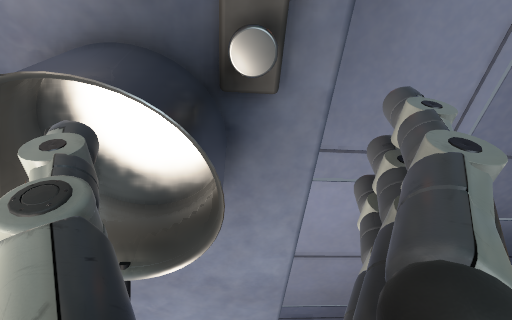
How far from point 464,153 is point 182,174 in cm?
41.7

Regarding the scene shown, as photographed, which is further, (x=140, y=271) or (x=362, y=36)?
(x=362, y=36)

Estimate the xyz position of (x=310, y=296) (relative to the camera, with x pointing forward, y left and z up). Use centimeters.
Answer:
(223.2, -46.0, -115.1)

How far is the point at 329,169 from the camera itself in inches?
58.80

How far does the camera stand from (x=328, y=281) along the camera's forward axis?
2.120 meters

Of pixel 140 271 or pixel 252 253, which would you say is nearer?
pixel 140 271

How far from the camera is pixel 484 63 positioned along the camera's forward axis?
1201 millimetres

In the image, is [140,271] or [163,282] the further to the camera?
[163,282]

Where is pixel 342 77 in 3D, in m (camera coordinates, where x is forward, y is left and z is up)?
(1.204, -0.394, 0.375)

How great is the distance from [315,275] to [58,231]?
2.234 metres

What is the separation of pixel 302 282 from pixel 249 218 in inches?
72.55

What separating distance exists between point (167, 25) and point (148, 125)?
0.472ft

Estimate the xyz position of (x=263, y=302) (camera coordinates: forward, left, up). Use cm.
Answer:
(70.4, -2.0, -37.9)

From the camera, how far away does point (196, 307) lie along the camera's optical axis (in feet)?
2.302

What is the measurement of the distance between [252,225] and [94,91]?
35.8 centimetres

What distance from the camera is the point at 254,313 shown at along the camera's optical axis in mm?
734

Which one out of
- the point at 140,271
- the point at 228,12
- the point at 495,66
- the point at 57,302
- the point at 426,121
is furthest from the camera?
the point at 495,66

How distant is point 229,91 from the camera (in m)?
0.353

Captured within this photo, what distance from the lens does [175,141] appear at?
416mm

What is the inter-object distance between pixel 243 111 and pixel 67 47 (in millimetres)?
241

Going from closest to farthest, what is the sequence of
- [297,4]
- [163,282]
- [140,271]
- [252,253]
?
[297,4]
[140,271]
[252,253]
[163,282]

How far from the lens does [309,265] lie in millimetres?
1988

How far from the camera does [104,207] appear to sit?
0.450 metres
